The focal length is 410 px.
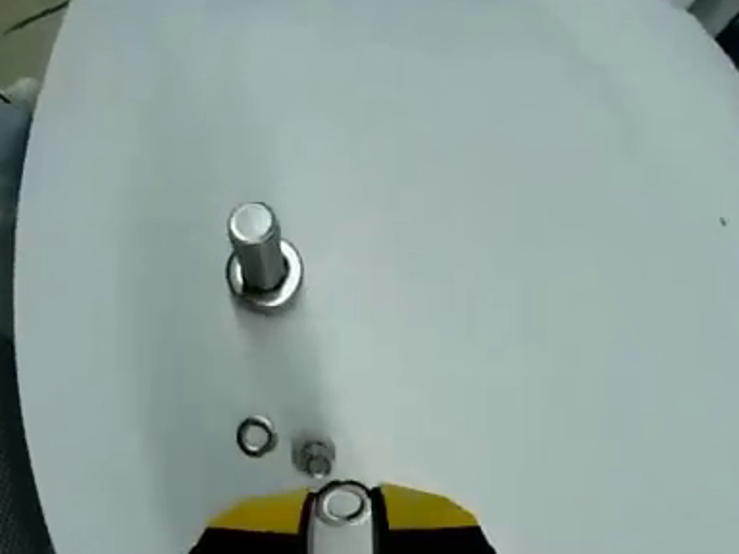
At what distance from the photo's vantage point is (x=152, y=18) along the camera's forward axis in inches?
10.49

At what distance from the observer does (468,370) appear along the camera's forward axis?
202 mm

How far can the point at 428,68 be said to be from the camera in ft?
0.908

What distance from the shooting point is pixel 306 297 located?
0.660 ft

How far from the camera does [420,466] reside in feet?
0.595

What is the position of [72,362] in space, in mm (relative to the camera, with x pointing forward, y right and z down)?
(168, -154, 42)

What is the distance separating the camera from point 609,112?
0.306 metres

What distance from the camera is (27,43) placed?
125.3cm

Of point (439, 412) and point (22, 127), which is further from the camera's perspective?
point (22, 127)

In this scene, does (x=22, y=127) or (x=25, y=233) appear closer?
(x=25, y=233)

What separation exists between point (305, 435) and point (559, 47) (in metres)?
0.407

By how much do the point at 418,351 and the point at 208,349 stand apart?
104 millimetres

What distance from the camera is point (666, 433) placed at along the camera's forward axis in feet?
0.690

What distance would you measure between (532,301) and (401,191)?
9.8 centimetres

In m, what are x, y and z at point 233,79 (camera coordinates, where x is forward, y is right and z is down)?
(0.246, -0.089, -0.138)

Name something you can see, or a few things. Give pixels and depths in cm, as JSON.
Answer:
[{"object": "washer", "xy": [343, 504], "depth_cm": 11.6}, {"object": "stud", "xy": [262, 254], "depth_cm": 14.8}]

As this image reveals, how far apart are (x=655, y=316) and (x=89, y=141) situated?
405 mm

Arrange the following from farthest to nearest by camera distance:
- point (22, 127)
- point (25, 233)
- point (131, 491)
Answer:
point (22, 127) → point (25, 233) → point (131, 491)
